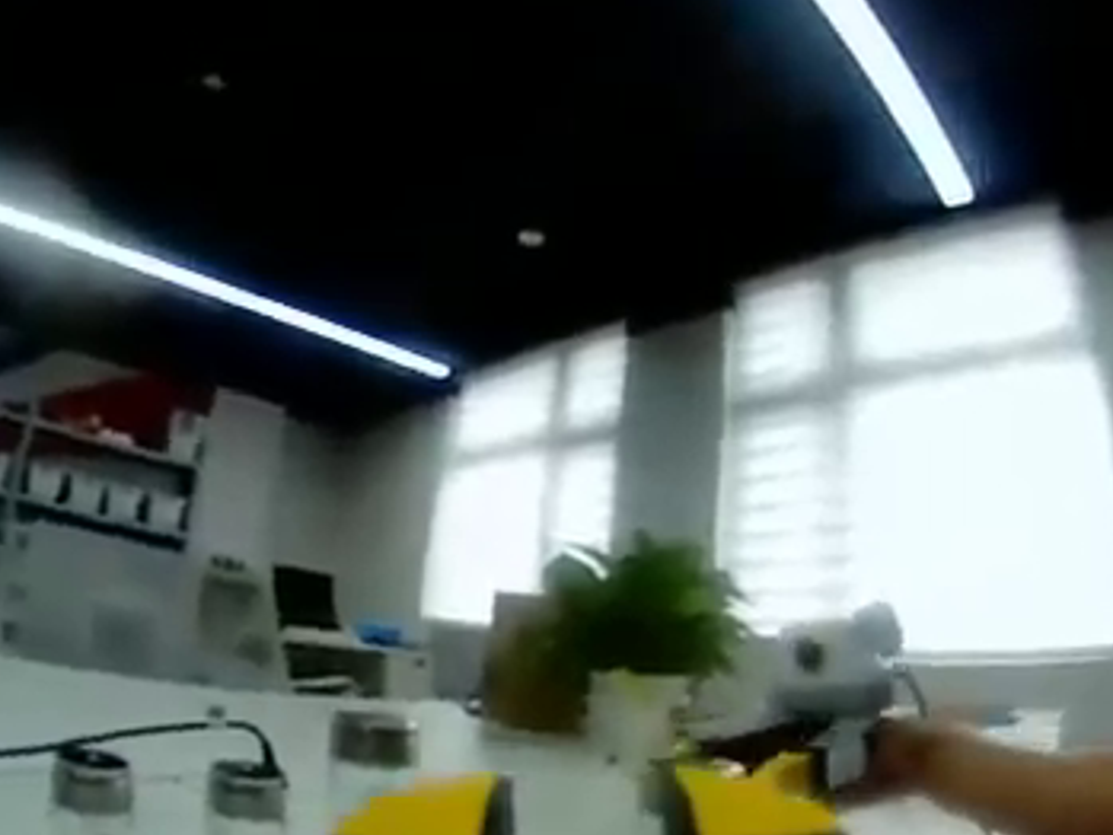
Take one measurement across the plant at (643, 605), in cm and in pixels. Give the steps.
Actual size ≈ 32.3 cm
Edge pixels: (550, 605), (735, 605)
Size in the image = 735 − 550 = 185 px
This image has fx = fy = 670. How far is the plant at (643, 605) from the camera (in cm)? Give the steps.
Depth = focal length × actual size ÷ size in the image = 670 × 32.3 ÷ 185 = 117.0 cm
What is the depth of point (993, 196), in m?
2.317
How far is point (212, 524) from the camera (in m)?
4.554
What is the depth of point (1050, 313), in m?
2.073
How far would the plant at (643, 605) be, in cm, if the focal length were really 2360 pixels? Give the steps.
Depth = focal length × actual size ÷ size in the image = 2360 × 32.3 ÷ 185 = 412.0 cm
